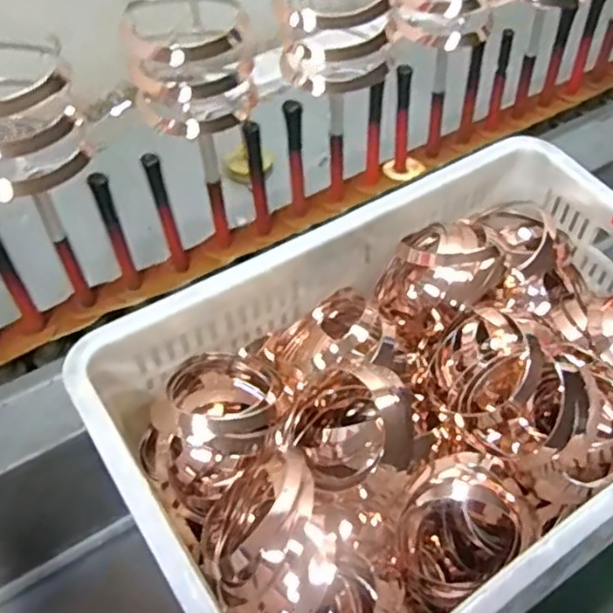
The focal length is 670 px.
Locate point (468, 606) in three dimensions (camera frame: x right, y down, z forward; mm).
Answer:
(109, 198, 414)

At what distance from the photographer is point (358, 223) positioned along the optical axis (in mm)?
647

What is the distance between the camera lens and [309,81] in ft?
2.21

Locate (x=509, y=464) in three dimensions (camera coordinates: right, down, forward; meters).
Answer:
(0.173, 0.133, 0.533)

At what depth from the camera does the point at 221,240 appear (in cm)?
79.0

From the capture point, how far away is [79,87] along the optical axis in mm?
987

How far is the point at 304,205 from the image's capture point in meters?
0.83

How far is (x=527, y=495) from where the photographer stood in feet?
1.75

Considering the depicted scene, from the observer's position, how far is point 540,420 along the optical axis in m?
0.54

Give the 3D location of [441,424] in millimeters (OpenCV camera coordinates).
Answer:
(122, 106, 571)

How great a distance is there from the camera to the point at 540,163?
2.317ft

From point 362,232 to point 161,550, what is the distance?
347mm

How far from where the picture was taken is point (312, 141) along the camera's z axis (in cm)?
91.7
